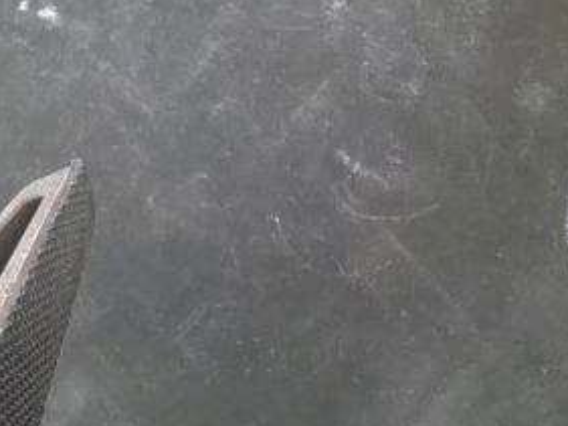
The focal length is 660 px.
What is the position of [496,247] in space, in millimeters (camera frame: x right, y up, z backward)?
(71, -12, -219)

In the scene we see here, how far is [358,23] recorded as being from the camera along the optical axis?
0.794ft

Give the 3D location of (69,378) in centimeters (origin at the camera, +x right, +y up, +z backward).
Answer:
(-7.7, -6.0, -23.5)

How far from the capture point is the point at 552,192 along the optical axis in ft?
0.72

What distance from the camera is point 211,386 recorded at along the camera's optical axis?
0.23 m

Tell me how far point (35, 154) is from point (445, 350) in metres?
0.17

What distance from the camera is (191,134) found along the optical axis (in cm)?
24.5

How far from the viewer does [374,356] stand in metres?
0.22

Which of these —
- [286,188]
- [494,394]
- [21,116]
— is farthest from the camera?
[21,116]

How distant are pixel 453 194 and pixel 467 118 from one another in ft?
0.09

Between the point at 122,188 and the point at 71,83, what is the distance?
0.160 feet

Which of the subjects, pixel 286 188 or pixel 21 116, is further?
pixel 21 116

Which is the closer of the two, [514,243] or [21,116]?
[514,243]

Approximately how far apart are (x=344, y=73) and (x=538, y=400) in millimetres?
129

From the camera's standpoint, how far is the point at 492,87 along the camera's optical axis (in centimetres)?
22.9

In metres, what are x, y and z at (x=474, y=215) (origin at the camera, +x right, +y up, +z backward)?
(0.064, -0.001, -0.222)

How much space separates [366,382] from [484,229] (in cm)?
6.5

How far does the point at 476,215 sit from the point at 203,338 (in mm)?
103

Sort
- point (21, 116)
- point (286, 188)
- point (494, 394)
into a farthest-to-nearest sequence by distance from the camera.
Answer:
point (21, 116) → point (286, 188) → point (494, 394)

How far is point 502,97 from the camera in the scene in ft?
0.75

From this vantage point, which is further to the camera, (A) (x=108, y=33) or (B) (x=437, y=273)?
(A) (x=108, y=33)

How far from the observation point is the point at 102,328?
0.24 meters

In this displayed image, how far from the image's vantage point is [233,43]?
0.816 feet
